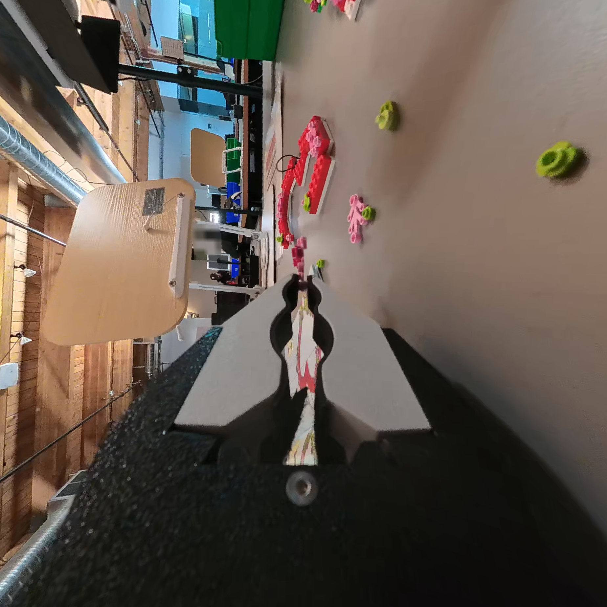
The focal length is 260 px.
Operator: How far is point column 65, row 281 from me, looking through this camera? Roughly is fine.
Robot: 18 inches
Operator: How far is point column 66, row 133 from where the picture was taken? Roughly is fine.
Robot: 117 inches
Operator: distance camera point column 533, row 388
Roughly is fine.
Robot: 3 inches
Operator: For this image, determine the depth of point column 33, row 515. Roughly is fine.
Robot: 140 inches
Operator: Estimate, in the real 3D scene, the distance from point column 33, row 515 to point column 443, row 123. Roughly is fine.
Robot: 233 inches
